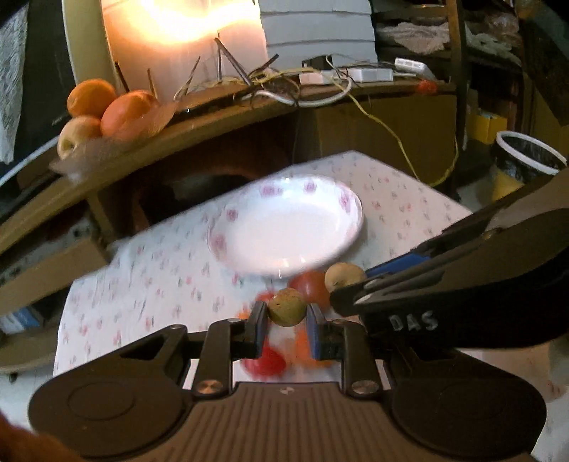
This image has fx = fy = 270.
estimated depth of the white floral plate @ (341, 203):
0.321 m
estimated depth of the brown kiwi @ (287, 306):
0.143 m
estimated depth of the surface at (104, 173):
0.300 m
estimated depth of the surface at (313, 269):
0.237 m
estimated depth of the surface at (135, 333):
0.243 m
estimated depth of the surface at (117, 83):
0.394 m
